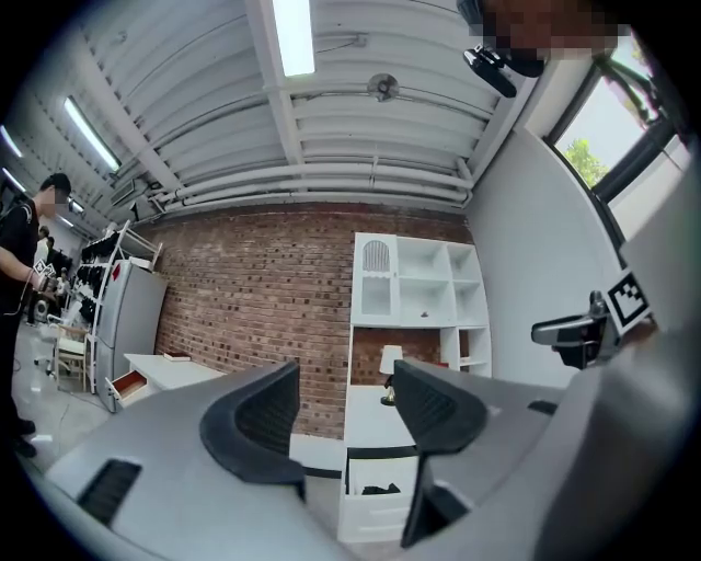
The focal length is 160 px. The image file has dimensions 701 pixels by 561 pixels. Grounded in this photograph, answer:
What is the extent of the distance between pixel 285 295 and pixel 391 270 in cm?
89.0

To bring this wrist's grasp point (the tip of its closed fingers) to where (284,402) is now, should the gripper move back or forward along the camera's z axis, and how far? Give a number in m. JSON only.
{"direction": "back", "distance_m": 0.038}

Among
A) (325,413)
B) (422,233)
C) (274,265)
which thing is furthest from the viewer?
(422,233)

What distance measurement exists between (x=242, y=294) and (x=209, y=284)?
17.60 inches

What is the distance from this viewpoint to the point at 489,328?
3.153 ft

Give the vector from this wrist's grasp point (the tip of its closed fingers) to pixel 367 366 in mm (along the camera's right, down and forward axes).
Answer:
(126, 605, 1057)

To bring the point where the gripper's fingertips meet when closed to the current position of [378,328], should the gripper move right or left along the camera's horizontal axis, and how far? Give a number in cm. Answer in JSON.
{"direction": "right", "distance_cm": 21.7}

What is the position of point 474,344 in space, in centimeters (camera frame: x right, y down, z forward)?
(96.8, 50.5, 106.0)

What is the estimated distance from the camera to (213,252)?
150.5 cm

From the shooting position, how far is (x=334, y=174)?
1.46 m

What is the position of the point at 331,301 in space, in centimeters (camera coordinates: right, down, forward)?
(-15.0, 18.2, 133.6)

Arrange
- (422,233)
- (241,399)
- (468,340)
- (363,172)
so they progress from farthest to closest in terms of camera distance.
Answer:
(422,233) > (363,172) > (468,340) > (241,399)

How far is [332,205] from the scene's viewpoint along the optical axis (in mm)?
1686

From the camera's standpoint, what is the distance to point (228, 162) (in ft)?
4.79

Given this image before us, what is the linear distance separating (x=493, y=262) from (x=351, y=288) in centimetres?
136.3

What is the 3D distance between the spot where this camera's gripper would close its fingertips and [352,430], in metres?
0.77

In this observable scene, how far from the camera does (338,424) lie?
1.02 metres

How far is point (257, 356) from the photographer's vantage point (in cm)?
118.0

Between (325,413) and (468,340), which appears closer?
(325,413)

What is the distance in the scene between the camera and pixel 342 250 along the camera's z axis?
1494 millimetres

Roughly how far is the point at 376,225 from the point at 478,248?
1.12 m

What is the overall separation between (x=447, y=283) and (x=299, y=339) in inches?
47.02

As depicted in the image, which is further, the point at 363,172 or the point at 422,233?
the point at 422,233

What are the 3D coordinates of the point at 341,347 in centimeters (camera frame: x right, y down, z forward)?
(-6.5, 52.5, 121.7)

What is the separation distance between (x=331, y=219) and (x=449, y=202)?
126.7 cm

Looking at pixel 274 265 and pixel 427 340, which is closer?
pixel 427 340

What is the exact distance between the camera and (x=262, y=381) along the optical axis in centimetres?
6.1
